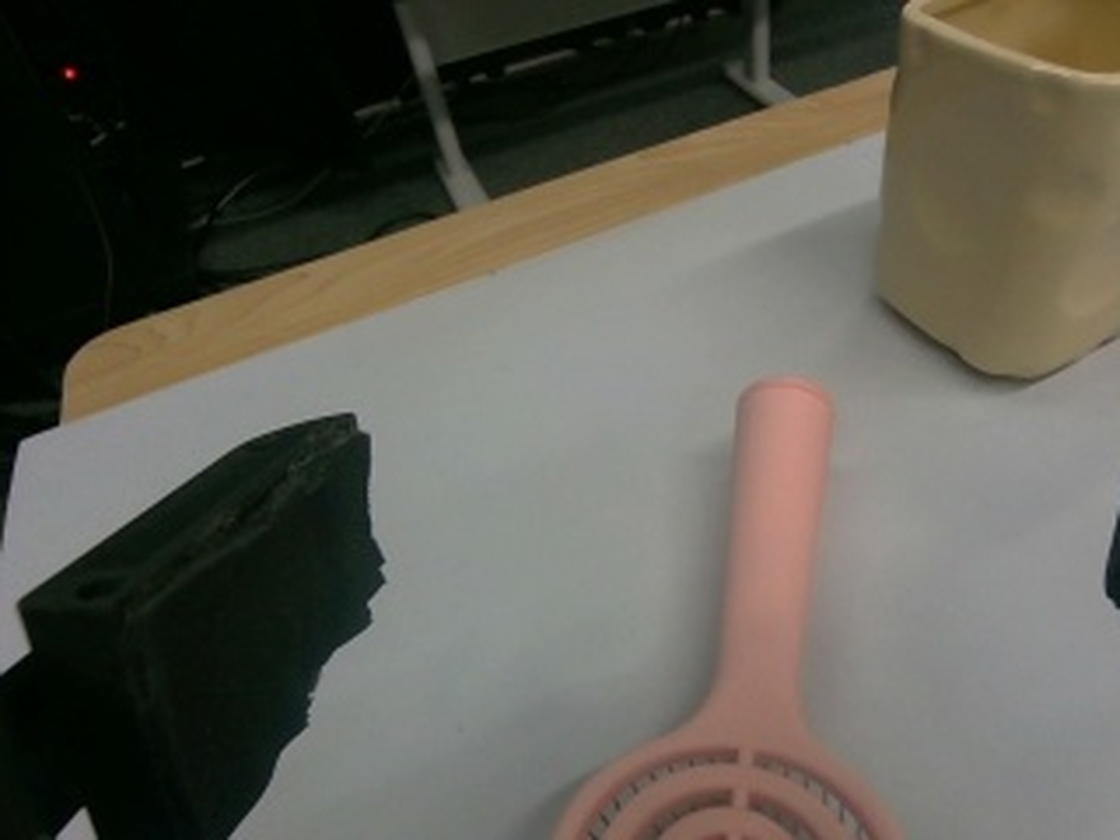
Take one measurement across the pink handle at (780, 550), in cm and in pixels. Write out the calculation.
Real size ≈ 2.1 cm
Endpoints: (734, 545), (814, 554)
Size in pixels = √((814 - 734)² + (554 - 545)²) = 81 px
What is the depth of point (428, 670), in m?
0.22
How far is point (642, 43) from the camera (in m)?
2.10
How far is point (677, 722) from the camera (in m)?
0.20
